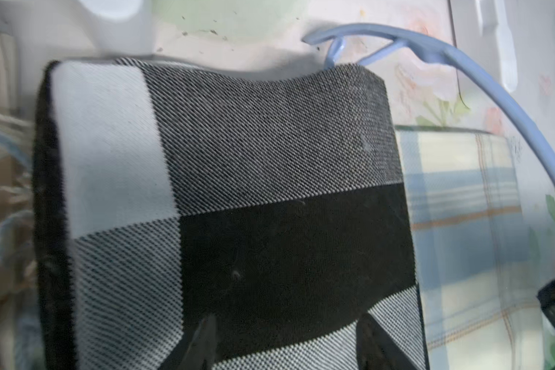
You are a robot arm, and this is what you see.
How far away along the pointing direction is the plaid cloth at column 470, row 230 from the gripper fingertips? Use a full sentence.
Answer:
The forward distance from the fingertips along the approach axis to the plaid cloth at column 470, row 230 is 139mm.
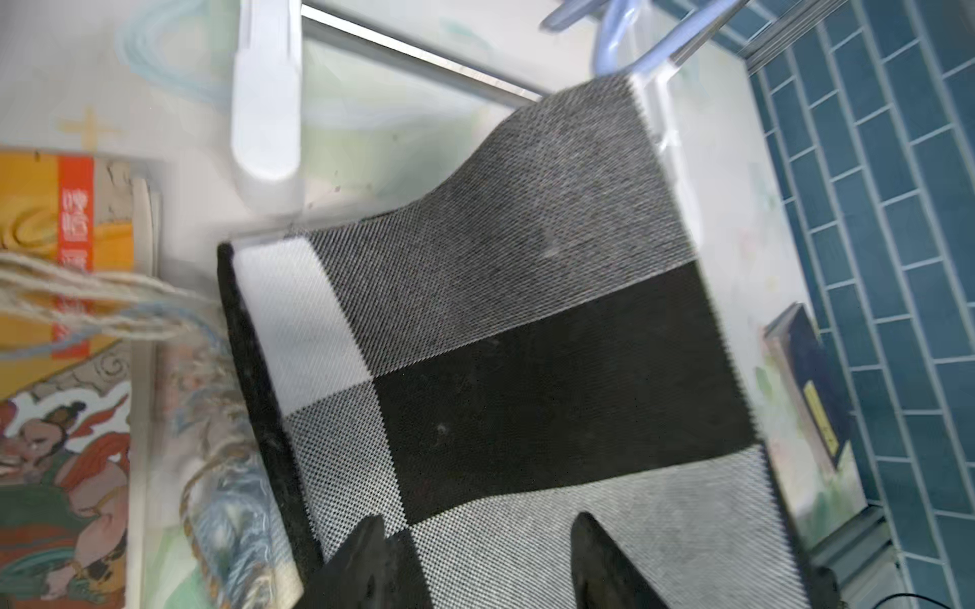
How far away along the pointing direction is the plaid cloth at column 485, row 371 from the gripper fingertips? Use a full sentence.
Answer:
The forward distance from the fingertips along the approach axis to the plaid cloth at column 485, row 371 is 78mm.
